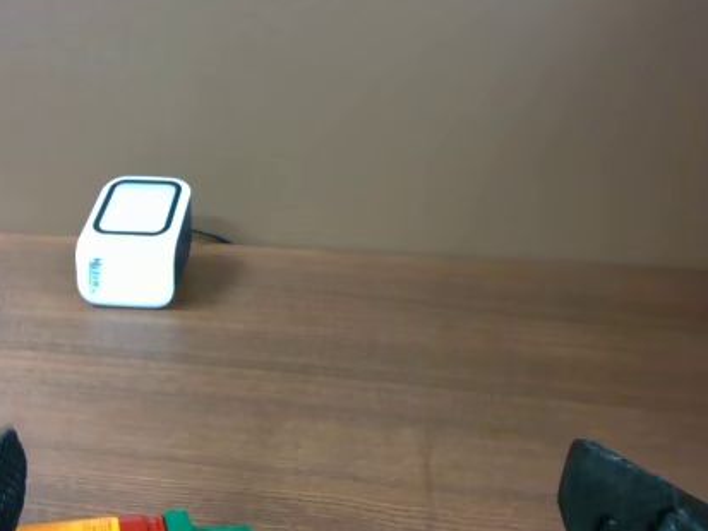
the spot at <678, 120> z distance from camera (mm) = 581
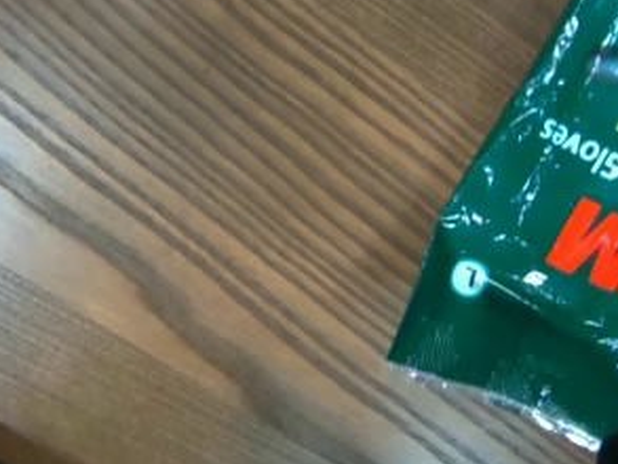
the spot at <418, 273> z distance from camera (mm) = 281
